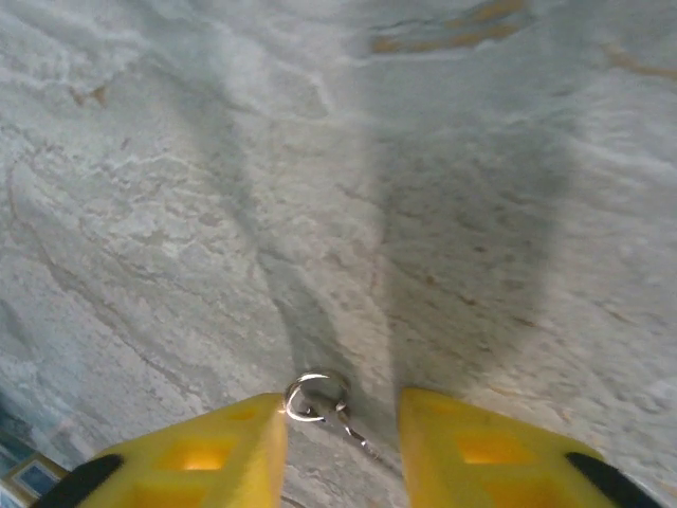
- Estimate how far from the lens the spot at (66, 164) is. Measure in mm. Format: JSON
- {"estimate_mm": 107}
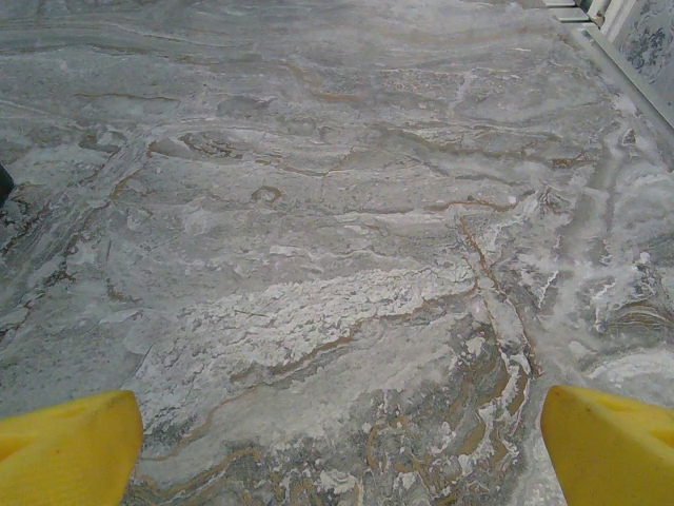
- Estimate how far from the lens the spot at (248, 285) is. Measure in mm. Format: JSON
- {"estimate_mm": 176}
